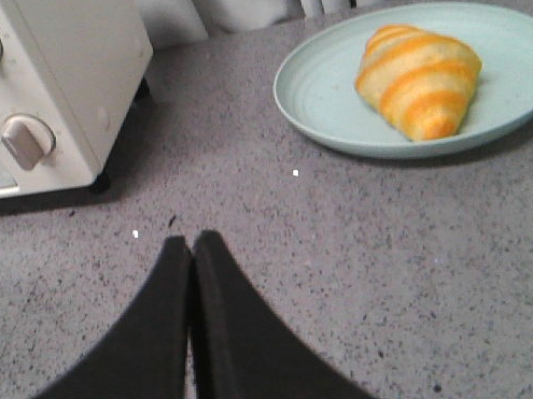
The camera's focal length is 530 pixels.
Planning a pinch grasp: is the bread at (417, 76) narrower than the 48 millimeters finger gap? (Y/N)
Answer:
N.
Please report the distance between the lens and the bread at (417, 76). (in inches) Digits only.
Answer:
13.8
